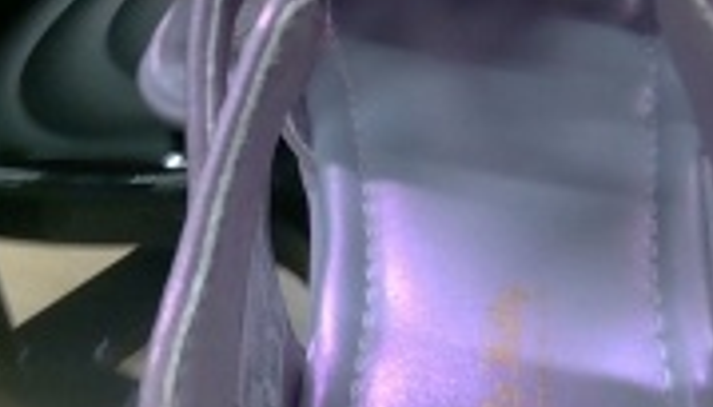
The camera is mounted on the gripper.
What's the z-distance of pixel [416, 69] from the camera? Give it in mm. Roughly 131 mm.
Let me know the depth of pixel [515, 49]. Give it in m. 0.130 m from the camera.
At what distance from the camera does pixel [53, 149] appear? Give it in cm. Close to 24.5 cm.
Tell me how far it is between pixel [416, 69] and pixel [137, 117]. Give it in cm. Straight line: 13.7 cm.
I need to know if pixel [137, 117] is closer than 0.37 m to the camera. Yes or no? Yes.
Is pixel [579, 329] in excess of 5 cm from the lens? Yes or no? Yes.
